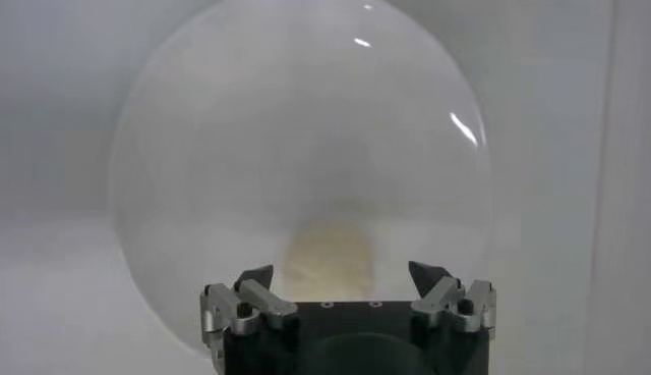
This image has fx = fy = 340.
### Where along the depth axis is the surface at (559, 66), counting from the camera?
14.1 inches

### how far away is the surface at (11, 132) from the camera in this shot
9.0 inches

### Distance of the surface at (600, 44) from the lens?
14.6 inches

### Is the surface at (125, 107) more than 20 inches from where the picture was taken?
No

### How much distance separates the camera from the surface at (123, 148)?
9.0 inches

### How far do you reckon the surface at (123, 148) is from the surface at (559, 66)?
16.7 inches

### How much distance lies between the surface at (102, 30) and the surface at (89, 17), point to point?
0.4 inches

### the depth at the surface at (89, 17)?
9.3 inches

